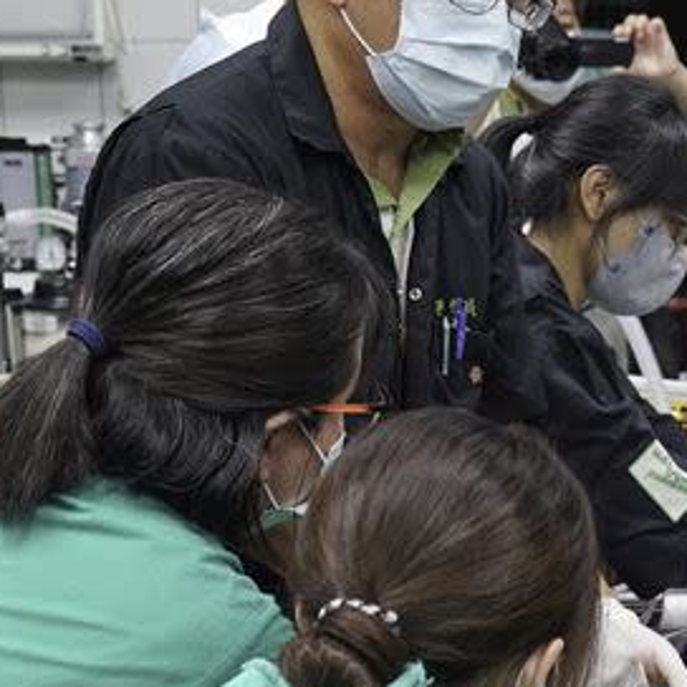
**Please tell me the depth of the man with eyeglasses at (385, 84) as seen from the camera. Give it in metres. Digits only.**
2.13

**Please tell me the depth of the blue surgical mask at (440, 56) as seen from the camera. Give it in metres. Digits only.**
2.11

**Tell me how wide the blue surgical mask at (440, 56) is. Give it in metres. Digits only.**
0.15

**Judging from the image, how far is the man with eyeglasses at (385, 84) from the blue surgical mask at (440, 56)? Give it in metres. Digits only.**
0.06

